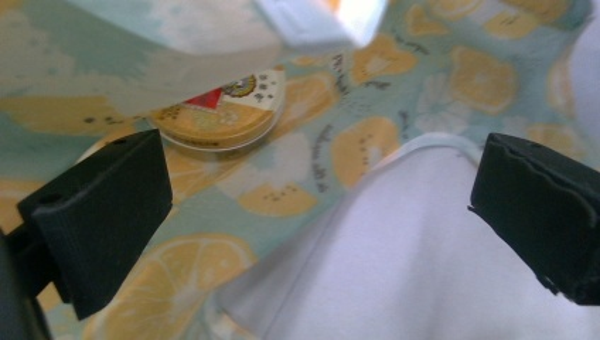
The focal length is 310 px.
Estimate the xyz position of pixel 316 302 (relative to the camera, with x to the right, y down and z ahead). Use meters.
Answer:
(0.007, 0.059, 0.136)

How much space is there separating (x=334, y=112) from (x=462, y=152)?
0.078m

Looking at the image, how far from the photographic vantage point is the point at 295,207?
0.483 ft

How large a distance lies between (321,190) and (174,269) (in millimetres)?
75

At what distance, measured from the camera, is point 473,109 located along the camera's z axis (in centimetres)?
20.1

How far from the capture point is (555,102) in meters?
0.214

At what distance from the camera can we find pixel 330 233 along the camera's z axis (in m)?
0.149

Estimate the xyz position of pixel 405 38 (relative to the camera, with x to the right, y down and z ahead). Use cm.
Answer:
(7.6, -9.5, 22.1)

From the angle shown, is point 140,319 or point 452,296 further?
point 452,296

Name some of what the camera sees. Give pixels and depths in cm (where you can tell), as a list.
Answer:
- pale box (170,36)
- round tin (222,118): 15.2 cm

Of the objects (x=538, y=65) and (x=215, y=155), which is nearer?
(x=215, y=155)

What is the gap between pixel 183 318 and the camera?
0.125 metres

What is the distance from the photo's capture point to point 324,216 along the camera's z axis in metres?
0.151

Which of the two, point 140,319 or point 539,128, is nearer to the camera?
point 140,319

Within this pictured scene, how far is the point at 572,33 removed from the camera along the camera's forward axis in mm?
241

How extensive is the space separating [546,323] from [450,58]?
0.560 ft

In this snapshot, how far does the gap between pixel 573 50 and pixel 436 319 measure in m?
0.238

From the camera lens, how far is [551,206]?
6.3 cm
